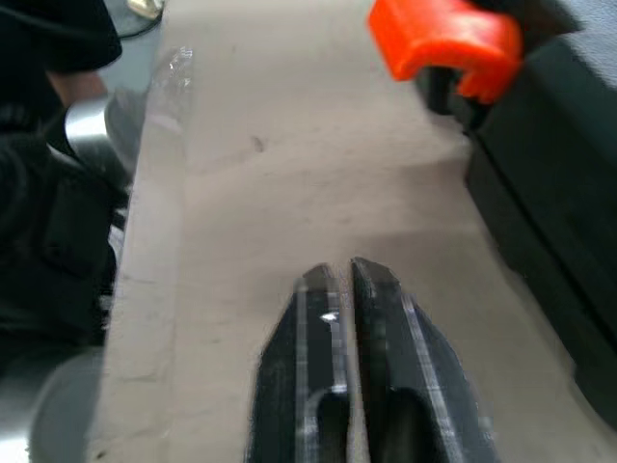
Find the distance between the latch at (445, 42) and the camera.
9.0 centimetres.
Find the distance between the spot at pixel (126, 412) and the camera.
11.2 centimetres.
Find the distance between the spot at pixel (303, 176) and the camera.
14.6 centimetres.
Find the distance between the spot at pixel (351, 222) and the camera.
13.4 centimetres.
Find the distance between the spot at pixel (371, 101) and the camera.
16.1 centimetres.
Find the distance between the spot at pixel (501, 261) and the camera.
12.1 centimetres.
